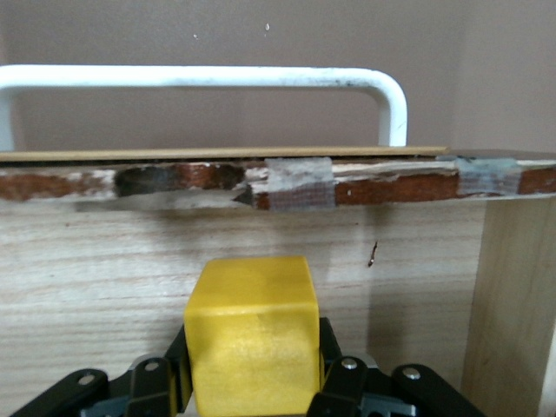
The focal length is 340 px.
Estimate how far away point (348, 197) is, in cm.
10.3
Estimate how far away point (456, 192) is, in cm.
10.5
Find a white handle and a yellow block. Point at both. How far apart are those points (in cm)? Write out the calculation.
White handle: at (200, 80), depth ≈ 12.3 cm
Yellow block: at (252, 334), depth ≈ 12.8 cm
Gap across the image ≈ 9.7 cm
Depth gap = 12.8 − 12.3 = 0.5 cm
Distance = √(gap across the image² + depth gap²) = √(9.7² + 0.5²) = 9.7 cm
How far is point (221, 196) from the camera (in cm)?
11.6
